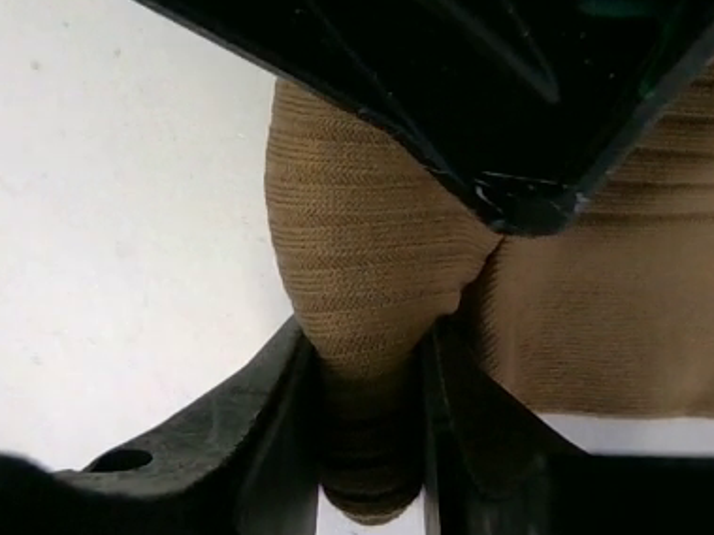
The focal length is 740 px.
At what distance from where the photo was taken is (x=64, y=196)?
174 millimetres

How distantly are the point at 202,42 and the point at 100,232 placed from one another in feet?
0.183

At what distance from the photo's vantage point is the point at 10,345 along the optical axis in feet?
0.670

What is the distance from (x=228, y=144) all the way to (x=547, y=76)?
0.311ft

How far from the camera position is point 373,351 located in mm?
123

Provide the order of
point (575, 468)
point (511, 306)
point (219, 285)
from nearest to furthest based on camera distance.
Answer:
1. point (575, 468)
2. point (511, 306)
3. point (219, 285)

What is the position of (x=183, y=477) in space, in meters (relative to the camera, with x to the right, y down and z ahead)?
(-0.016, 0.019, 0.070)

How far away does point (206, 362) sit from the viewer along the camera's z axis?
183mm

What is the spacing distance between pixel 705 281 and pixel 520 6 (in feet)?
0.270

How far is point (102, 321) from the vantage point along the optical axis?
188mm

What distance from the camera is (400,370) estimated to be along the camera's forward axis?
12.7cm

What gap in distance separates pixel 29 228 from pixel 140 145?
4.3cm

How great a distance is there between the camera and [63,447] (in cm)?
21.6

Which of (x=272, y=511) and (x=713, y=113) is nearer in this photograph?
(x=272, y=511)

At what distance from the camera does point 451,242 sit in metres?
0.122

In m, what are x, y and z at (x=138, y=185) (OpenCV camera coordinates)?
(-0.048, -0.018, 0.166)

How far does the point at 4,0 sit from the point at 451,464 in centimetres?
13.9

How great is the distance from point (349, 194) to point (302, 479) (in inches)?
1.66

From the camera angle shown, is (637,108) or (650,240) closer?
(637,108)

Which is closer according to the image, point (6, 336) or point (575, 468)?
point (575, 468)

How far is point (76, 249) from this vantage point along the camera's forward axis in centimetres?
18.1

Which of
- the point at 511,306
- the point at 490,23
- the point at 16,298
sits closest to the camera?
the point at 490,23

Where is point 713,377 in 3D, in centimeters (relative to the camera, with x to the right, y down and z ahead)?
(6.6, 2.1, 13.5)
